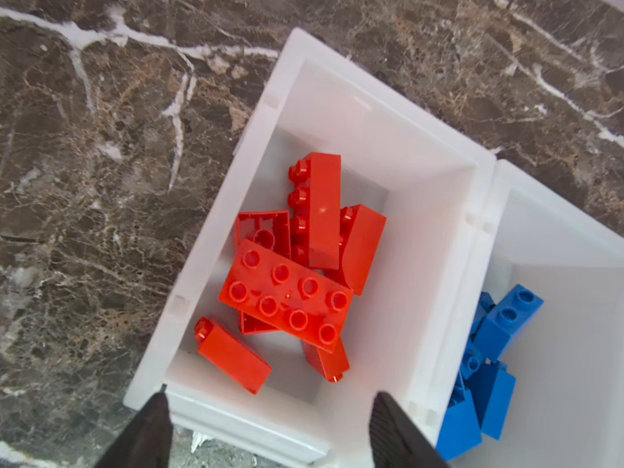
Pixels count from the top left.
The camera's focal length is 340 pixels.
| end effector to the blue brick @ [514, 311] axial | 9.1cm |
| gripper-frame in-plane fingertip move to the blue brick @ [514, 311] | 14.4cm to the right, 4.8cm down |
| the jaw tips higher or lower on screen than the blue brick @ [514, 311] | lower |
